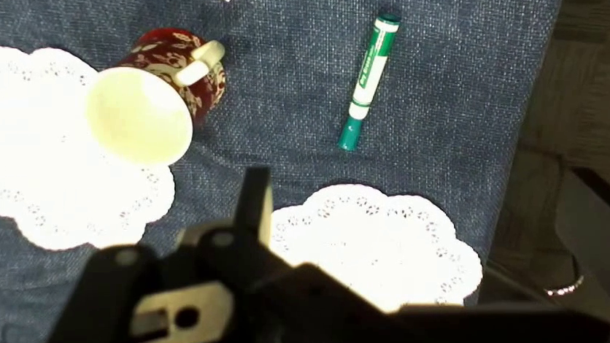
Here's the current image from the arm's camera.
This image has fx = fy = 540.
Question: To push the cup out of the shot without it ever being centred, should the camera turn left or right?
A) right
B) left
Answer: A)

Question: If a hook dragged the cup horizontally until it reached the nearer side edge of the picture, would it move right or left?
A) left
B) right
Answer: A)

